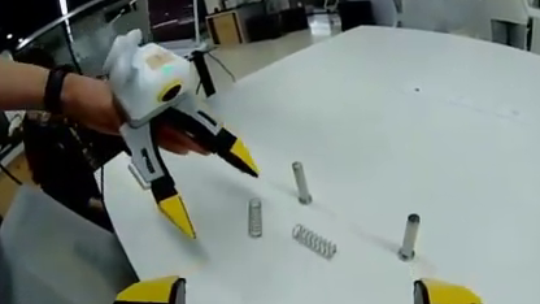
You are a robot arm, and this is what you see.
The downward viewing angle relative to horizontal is 33 degrees.
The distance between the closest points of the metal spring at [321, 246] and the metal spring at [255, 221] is 3.9 centimeters.
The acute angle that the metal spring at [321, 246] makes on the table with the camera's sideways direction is 47 degrees.
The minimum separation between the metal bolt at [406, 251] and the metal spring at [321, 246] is 6.4 centimeters.
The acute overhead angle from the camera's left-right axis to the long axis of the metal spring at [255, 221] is 90 degrees.
